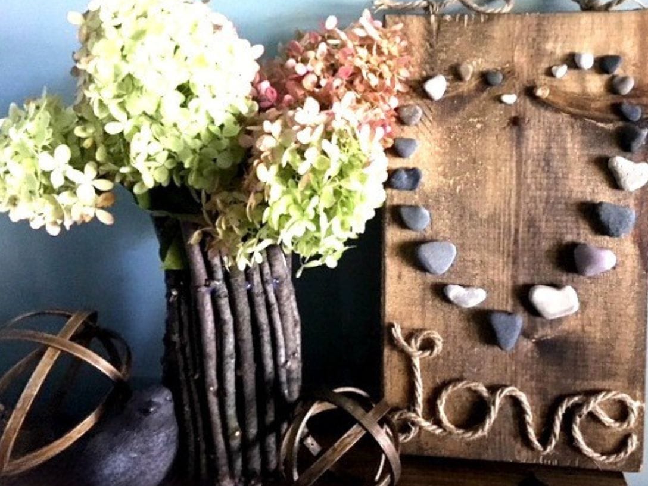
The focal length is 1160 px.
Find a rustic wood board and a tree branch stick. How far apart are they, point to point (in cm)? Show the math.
Rustic wood board: pixel (522, 220), depth ~ 104.4 cm
Tree branch stick: pixel (227, 363), depth ~ 100.4 cm
Gap in the image plane ~ 29.0 cm
Depth gap = 104.4 - 100.4 = 4.0 cm
Total distance = sqrt(gap in the image plane**2 + depth gap**2) = sqrt(29.0**2 + 4.0**2) = 29.3 cm
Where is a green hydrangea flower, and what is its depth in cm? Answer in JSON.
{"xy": [303, 187], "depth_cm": 88.7}
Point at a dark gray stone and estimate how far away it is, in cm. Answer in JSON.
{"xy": [614, 219], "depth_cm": 102.3}
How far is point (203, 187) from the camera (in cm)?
94.1
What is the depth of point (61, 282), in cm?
119.5
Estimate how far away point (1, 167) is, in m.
0.936
